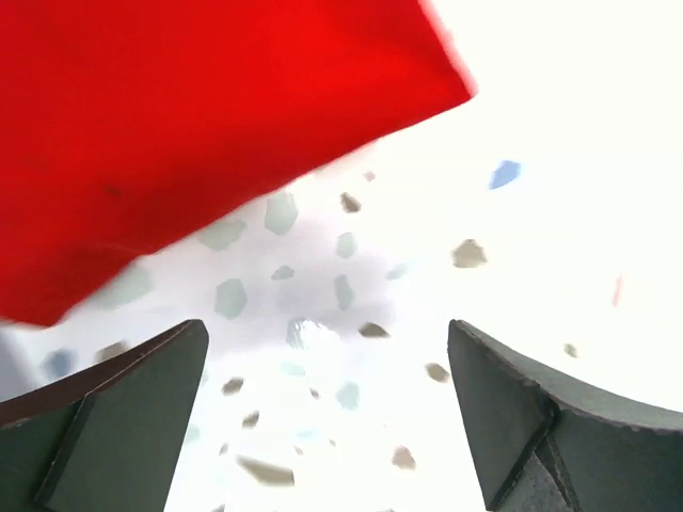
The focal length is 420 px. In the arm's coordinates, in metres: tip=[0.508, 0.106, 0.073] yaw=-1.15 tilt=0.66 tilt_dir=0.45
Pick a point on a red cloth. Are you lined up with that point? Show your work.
Red cloth: pixel (153, 114)
Where the gripper would land if lowered straight down: (330, 296)
Error right in the image ≈ -0.072 m
Error up in the image ≈ 0.077 m
Image right, in the arm's axes = (cos(yaw), sin(yaw)) = (cos(-1.15), sin(-1.15)) = (0.408, -0.913)
Image up, in the arm's axes = (-sin(yaw), cos(yaw)) = (0.913, 0.408)
Move = error right × image right + error up × image up = -0.072 × (0.408, -0.913) + 0.077 × (0.913, 0.408) = (0.041, 0.097) m
Target = tip + move = (0.508, 0.106) + (0.041, 0.097) = (0.549, 0.203) m
Distance to move = √(0.041² + 0.097²) = 0.105 m
Lined up (within 0.02 m)? 0.105 ≥ 0.02, so no
